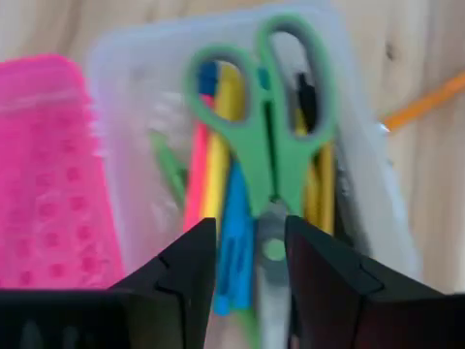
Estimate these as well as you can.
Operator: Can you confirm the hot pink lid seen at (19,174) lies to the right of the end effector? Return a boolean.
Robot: false
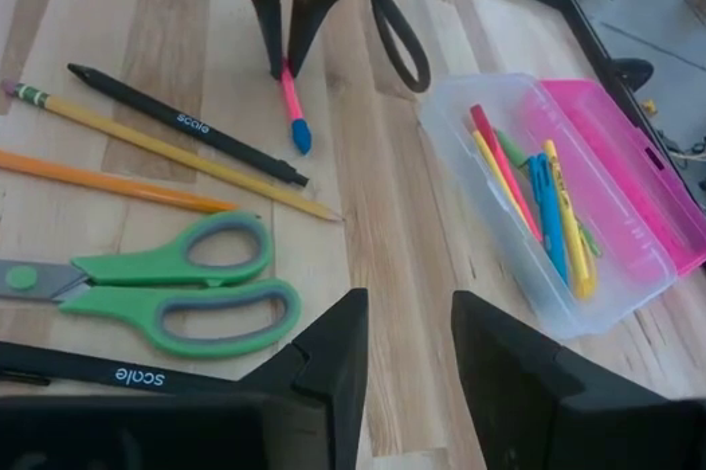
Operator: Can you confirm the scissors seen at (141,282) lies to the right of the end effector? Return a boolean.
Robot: false
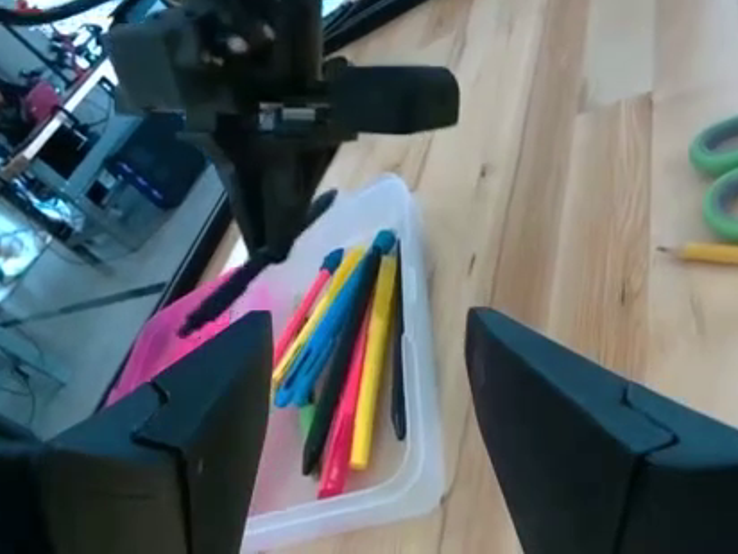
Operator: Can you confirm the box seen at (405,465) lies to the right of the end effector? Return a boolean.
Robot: true
